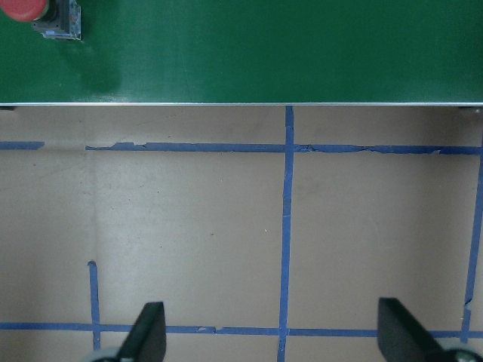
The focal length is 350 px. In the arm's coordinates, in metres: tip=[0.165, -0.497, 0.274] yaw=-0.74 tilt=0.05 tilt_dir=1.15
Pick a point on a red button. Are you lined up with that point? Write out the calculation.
Red button: at (29, 11)
Going straight down, the gripper lands at: (256, 212)
Error right in the picture: about -0.183 m
Error up in the picture: about 0.189 m
Picture right, in the arm's axes = (cos(yaw), sin(yaw)) = (cos(-0.74), sin(-0.74)) = (0.738, -0.674)
Picture up, in the arm's axes = (-sin(yaw), cos(yaw)) = (0.674, 0.738)
Move = error right * picture right + error up * picture up = -0.183 * (0.738, -0.674) + 0.189 * (0.674, 0.738) = (-0.008, 0.263) m
Target = tip + move = (0.165, -0.497) + (-0.008, 0.263) = (0.157, -0.234) m
Length of the move = sqrt((-0.008)^2 + 0.263^2) = 0.263 m
Lined up (within 0.02 m)? 0.263 >= 0.02, so no
